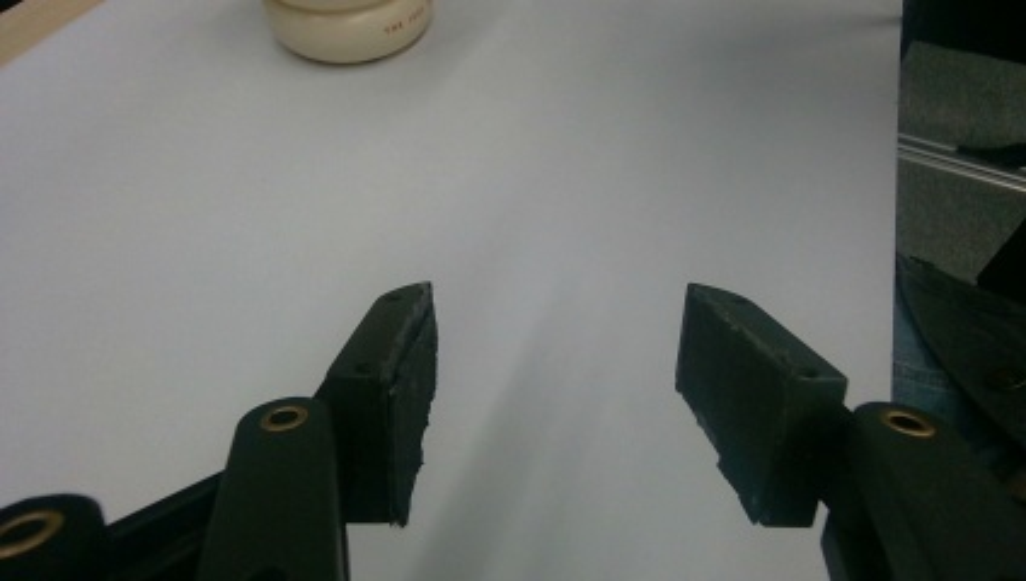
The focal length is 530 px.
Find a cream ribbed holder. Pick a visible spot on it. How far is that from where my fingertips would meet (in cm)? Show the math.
Where the fingertips would meet: pixel (560, 320), depth ≈ 11.2 cm
Cream ribbed holder: pixel (349, 25), depth ≈ 28.7 cm
Ahead = object depth − fingertip depth = 28.7 − 11.2 = 17.5 cm
Right of the fingertips ≈ -9.9 cm
Down from the fingertips ≈ -15.2 cm
Straight-line distance = √(ahead² + right² + down²) = √(17.5² + (-9.9)² + (-15.2)²) = 25.2 cm
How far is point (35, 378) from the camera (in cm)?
20.3
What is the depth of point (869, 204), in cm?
25.5
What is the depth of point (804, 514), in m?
0.074
